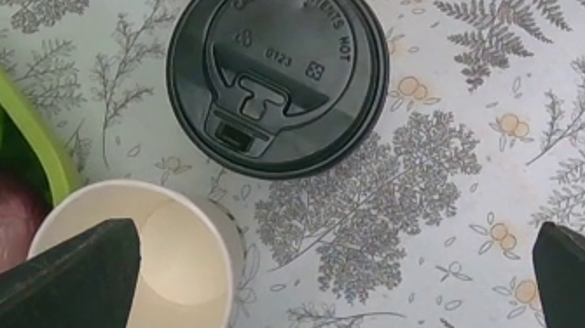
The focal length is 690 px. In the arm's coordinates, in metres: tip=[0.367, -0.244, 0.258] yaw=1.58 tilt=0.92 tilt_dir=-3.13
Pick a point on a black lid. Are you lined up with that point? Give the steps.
Black lid: pixel (276, 61)
Where the gripper would land if lowered vertically: (342, 206)
Offset right in the image ~ -0.025 m
Offset up in the image ~ 0.060 m
Image right, in the arm's axes = (cos(yaw), sin(yaw)) = (cos(1.58), sin(1.58)) = (-0.009, 1.000)
Image up, in the arm's axes = (-sin(yaw), cos(yaw)) = (-1.000, -0.009)
Move = offset right * image right + offset up * image up = -0.025 * (-0.009, 1.000) + 0.060 * (-1.000, -0.009) = (-0.060, -0.026) m
Goal = tip + move = (0.367, -0.244) + (-0.060, -0.026) = (0.307, -0.270) m
Length of the move = sqrt((-0.060)**2 + (-0.026)**2) = 0.065 m
Lined up (within 0.02 m)? 0.065 >= 0.02, so no
